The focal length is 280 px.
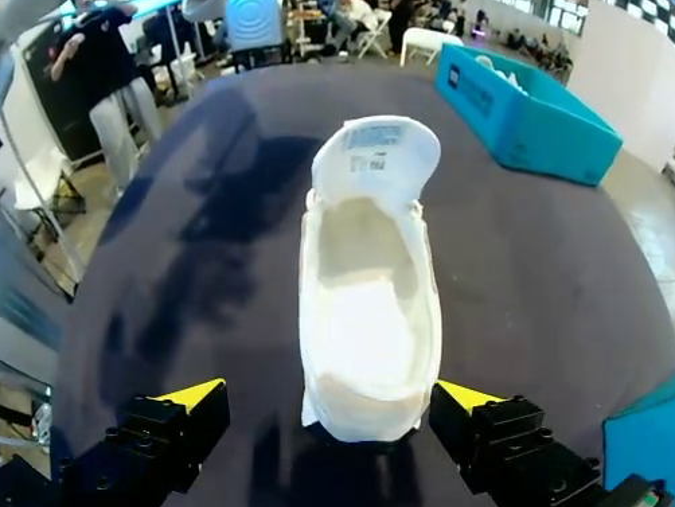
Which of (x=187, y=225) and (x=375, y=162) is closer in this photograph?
(x=375, y=162)

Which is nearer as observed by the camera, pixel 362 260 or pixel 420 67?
pixel 362 260

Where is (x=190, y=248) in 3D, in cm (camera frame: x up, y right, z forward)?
(0.9, -17.2, 30.0)

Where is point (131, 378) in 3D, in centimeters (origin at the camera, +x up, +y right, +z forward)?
(-11.8, -20.5, 20.5)

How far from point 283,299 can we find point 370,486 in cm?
18.4

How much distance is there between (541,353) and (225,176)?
45.4 cm

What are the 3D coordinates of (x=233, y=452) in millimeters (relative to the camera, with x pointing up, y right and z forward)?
(-158, -84, 175)

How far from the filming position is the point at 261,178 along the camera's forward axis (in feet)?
1.221

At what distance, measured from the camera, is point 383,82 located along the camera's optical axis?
619 millimetres

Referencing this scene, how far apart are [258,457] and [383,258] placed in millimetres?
185

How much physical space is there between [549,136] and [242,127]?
54.1cm

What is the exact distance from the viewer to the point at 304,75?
659mm

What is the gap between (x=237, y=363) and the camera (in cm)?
22.2

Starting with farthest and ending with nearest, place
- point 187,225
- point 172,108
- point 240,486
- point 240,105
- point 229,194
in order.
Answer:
point 172,108 > point 240,105 > point 229,194 > point 187,225 > point 240,486

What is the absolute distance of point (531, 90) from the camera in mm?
561

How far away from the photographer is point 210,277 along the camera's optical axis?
275 mm

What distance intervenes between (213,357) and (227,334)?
26 mm

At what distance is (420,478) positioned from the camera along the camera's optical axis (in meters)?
0.163

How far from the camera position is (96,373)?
0.203 m

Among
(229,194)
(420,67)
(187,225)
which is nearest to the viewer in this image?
(187,225)

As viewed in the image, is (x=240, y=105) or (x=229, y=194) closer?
(x=229, y=194)

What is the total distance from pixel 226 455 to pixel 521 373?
0.901ft

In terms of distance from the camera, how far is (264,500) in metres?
0.151
